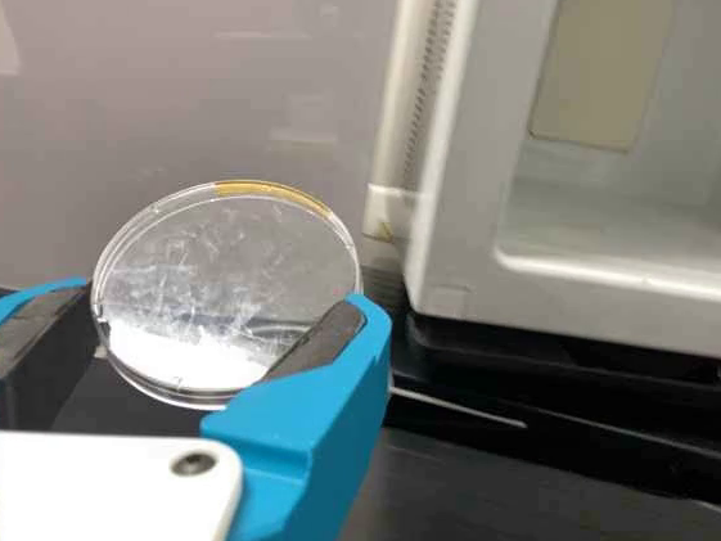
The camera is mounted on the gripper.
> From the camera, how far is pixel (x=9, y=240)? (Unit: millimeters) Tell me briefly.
Measured from the camera, pixel (x=9, y=240) is 430 millimeters away.
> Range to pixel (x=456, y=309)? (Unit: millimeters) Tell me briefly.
Along the camera's viewing axis, pixel (x=456, y=309) is 280 millimeters out.
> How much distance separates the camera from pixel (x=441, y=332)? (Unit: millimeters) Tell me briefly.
From the viewpoint of this photo, pixel (x=441, y=332) is 292 millimeters away.
